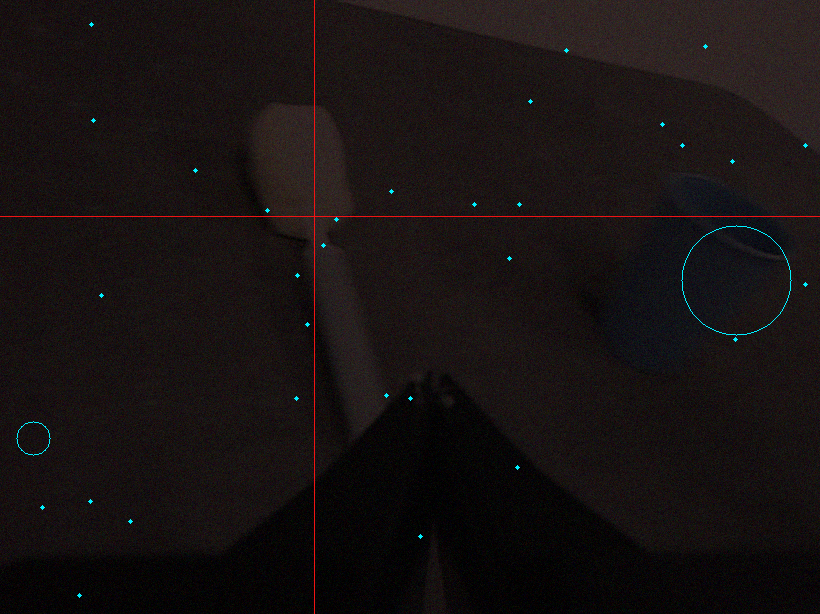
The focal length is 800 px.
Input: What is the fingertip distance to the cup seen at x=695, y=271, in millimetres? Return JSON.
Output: {"result_mm": 354}
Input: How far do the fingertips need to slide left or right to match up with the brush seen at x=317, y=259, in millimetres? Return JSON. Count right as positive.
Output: {"right_mm": -60}
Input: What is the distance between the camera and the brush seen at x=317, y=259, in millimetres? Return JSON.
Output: {"result_mm": 418}
